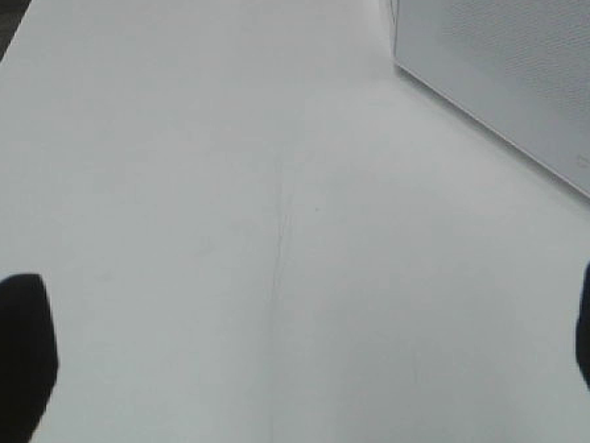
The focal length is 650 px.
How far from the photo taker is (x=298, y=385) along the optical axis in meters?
0.382

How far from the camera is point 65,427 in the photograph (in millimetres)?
382

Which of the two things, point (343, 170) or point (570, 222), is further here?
point (343, 170)

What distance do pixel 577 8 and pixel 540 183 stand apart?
135mm

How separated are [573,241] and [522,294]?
0.055m

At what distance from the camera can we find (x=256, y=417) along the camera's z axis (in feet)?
1.226

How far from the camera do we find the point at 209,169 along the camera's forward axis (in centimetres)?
48.5

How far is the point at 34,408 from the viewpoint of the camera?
0.390ft

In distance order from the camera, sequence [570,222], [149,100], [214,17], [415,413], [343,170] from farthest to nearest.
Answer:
[214,17], [149,100], [343,170], [570,222], [415,413]

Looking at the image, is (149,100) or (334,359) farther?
(149,100)

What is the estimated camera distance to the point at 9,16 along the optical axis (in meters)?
1.836

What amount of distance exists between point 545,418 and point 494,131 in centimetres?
20.8

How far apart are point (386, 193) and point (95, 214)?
0.674ft

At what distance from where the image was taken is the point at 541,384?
368 millimetres

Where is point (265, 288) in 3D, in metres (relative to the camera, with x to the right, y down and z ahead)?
(-0.018, 0.042, 0.421)

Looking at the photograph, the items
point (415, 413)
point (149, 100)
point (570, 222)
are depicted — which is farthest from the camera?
point (149, 100)

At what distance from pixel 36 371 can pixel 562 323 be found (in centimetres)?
33.8

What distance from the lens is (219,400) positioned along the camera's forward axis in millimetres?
381

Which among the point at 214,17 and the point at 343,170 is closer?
the point at 343,170

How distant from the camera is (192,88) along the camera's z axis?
0.539m

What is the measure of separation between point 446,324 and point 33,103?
0.378 meters

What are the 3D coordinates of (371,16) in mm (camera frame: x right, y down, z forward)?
(70, -187, 576)

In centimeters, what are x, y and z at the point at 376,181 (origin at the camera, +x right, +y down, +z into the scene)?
(5.9, -2.9, 46.4)
